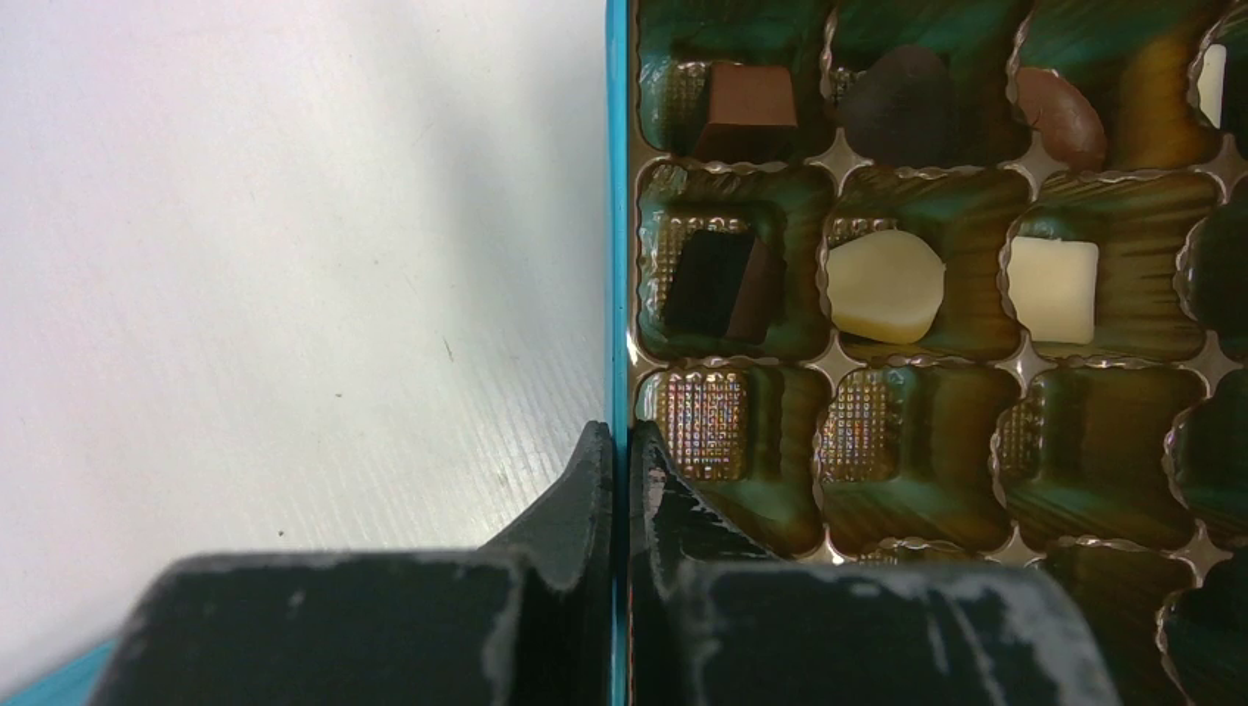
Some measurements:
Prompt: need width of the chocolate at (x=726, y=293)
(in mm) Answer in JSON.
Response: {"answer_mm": 32}

